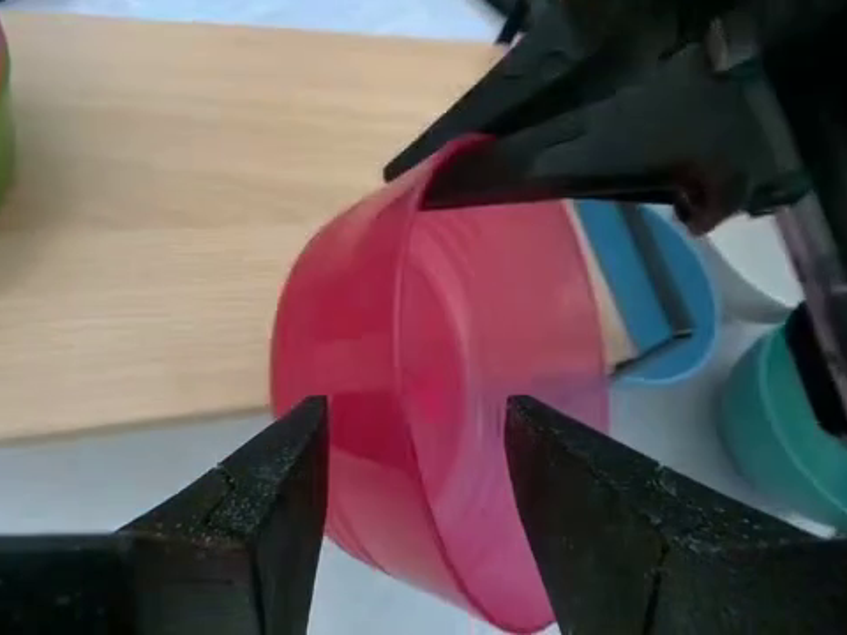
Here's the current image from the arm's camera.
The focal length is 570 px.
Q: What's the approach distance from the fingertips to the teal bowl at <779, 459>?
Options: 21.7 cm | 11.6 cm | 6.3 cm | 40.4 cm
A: 21.7 cm
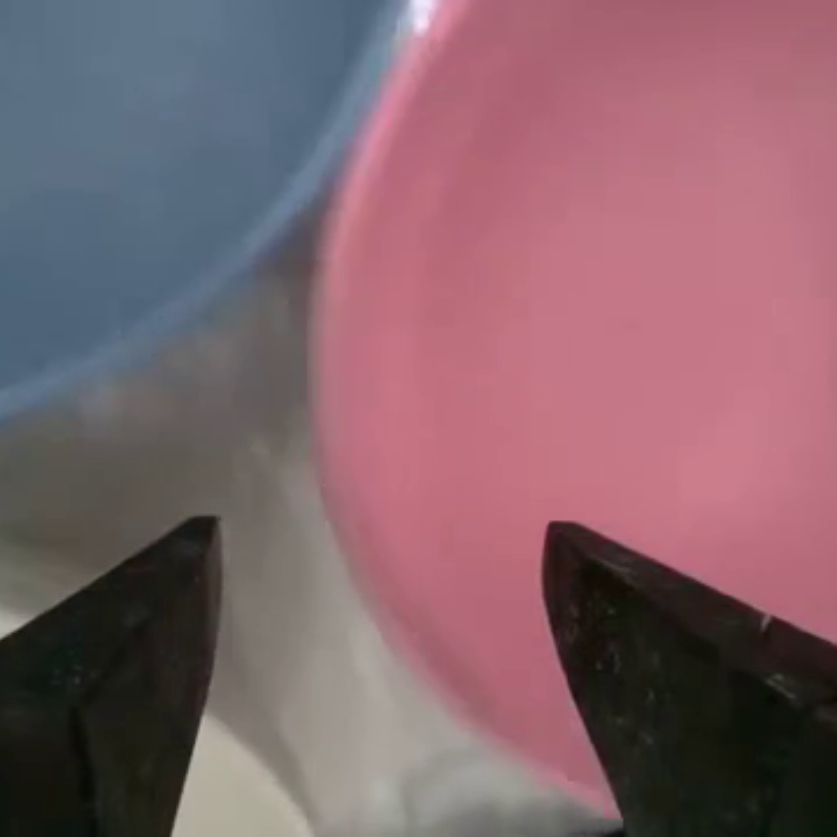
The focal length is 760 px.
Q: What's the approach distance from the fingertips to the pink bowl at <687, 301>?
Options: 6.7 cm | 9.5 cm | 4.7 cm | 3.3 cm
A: 6.7 cm
